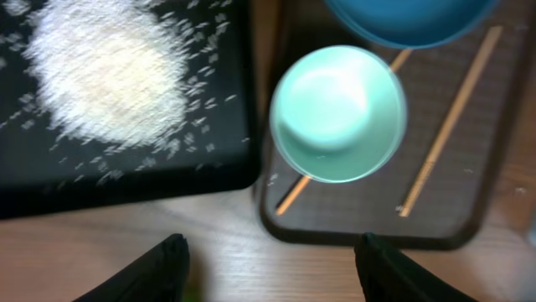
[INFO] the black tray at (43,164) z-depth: 25.0 cm
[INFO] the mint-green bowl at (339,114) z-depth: 28.6 cm
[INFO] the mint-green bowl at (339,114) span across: 12.3 cm
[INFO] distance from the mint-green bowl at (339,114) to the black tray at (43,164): 29.0 cm
